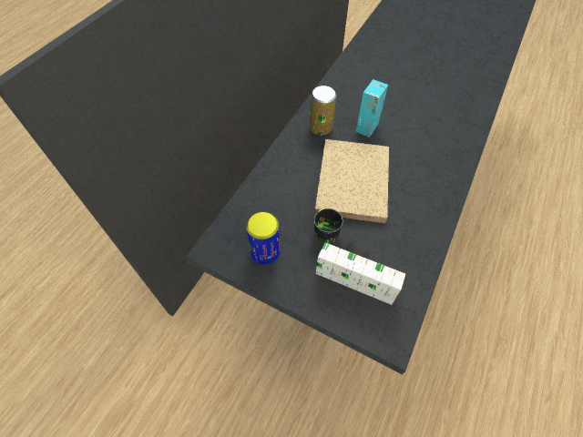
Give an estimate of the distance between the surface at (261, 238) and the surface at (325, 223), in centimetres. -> about 21.2 centimetres
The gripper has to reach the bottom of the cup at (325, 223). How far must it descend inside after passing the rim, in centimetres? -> about 5.2 centimetres
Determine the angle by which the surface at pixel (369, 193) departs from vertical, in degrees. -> about 90 deg
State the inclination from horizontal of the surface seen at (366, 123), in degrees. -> about 90 deg
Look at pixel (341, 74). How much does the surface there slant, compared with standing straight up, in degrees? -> about 90 deg
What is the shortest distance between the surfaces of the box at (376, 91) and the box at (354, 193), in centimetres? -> about 4.9 centimetres
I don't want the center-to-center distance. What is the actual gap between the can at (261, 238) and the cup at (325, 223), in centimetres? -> about 8.7 centimetres
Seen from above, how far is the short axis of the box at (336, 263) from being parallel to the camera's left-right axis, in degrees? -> about 66 deg
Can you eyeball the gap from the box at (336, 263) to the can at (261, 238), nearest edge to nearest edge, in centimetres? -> about 9.2 centimetres
